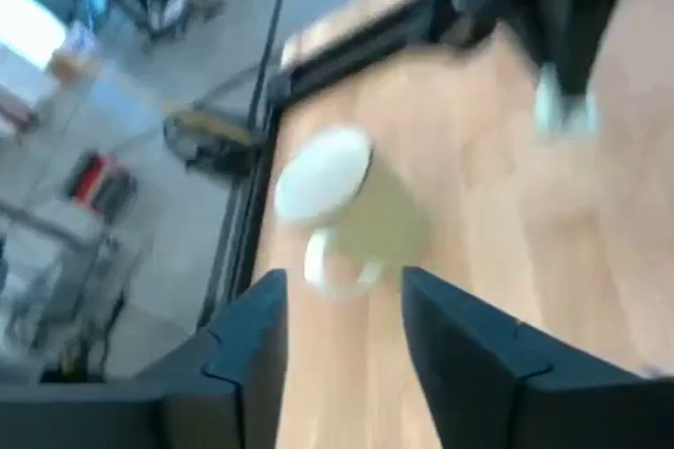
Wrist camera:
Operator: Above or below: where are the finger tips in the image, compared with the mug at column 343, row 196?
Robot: Below
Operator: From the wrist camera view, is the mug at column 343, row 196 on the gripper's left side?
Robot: No
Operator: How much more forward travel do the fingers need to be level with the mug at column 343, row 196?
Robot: 0.205 meters
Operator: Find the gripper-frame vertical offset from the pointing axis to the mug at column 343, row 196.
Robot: 0.049 meters down
